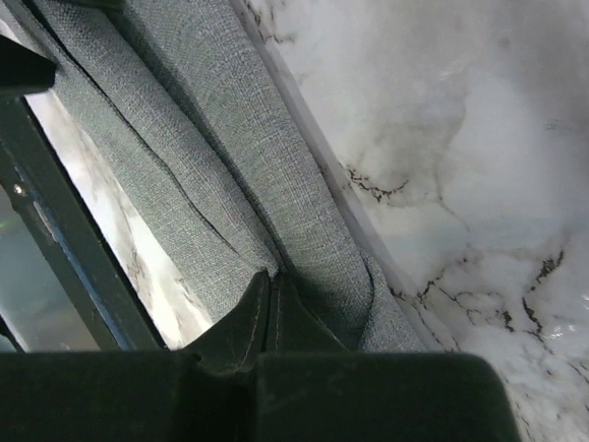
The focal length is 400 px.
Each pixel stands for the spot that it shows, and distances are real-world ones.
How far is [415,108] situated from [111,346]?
341 millimetres

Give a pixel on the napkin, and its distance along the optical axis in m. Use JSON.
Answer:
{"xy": [217, 167], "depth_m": 0.137}

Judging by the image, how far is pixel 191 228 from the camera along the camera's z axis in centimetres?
15.2

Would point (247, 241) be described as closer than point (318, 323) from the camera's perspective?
No

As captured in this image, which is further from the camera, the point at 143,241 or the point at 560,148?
the point at 143,241

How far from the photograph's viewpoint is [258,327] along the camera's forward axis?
93 mm

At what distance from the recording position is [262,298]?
11.6 cm

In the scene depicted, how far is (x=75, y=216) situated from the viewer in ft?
0.923

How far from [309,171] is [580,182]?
0.068m

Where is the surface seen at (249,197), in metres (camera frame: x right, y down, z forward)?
(-0.016, -0.008, 0.139)

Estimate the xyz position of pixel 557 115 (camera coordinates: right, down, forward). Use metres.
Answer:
(0.055, -0.022, 0.083)

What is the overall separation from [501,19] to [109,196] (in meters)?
0.211

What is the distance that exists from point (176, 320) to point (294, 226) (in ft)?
0.498

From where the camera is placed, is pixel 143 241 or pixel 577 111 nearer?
pixel 577 111

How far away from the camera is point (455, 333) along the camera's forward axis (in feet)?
0.401

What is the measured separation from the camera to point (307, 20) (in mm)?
109

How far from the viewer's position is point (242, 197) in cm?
13.9

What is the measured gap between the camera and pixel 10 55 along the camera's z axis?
0.134 m
